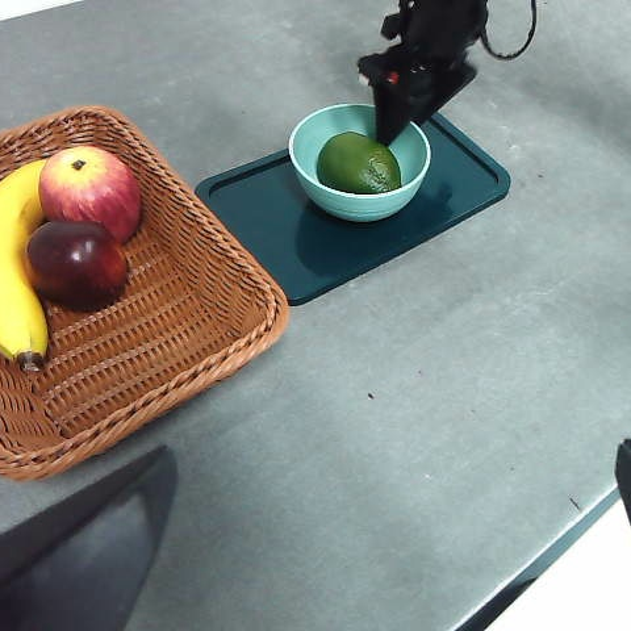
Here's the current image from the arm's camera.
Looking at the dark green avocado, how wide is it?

7.0 cm.

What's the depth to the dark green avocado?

50.2 cm.

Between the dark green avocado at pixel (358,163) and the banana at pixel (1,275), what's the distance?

27.4 cm.

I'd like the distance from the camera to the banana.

41.1 cm.

